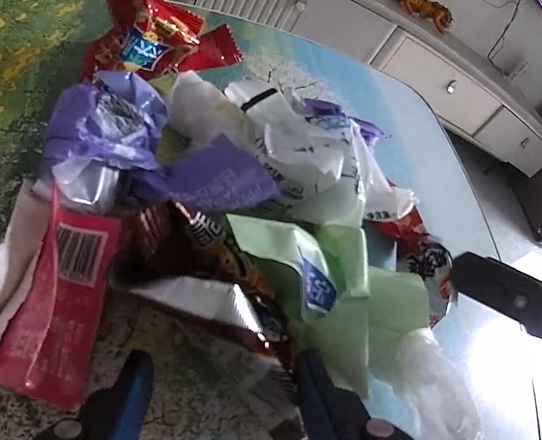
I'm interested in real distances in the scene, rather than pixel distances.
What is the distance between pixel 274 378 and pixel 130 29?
0.16 meters

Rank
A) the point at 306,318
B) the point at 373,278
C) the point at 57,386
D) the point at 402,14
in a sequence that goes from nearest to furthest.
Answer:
the point at 57,386 → the point at 306,318 → the point at 373,278 → the point at 402,14

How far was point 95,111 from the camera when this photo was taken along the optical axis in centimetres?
11.9

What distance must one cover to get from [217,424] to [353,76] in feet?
1.02

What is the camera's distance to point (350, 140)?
158 mm

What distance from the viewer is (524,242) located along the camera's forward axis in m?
1.49

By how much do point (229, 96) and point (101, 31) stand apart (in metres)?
0.14

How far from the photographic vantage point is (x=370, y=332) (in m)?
0.14

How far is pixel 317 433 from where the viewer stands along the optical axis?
0.285 feet

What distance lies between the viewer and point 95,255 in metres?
0.12

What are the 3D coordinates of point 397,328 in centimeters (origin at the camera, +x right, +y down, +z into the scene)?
(5.3, 4.2, 14.1)

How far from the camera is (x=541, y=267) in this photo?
1.47 metres

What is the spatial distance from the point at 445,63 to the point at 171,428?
1356mm

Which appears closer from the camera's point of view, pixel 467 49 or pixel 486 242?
pixel 486 242

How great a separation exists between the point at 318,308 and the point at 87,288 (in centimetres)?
8.0

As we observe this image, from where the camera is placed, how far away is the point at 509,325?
0.24 meters

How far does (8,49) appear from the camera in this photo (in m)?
0.18

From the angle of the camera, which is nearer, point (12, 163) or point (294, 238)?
point (294, 238)

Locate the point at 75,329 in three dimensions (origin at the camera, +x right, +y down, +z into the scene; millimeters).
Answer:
(-63, 35, 105)

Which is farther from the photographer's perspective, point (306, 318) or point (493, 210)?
point (493, 210)

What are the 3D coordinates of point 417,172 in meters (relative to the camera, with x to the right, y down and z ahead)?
(0.118, -0.040, 0.281)

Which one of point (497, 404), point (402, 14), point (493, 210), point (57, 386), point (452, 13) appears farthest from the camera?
point (493, 210)

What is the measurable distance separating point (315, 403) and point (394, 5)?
128.2 cm
